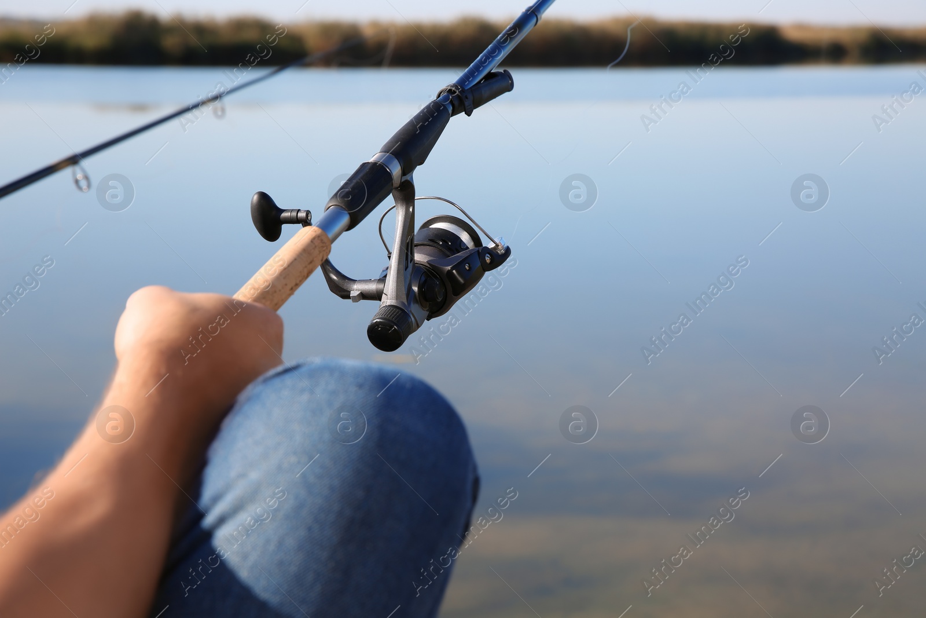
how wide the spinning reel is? 10.2 centimetres.
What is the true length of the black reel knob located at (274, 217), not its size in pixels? 3.1 centimetres.
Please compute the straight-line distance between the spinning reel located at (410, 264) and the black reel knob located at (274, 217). 10.8 centimetres.
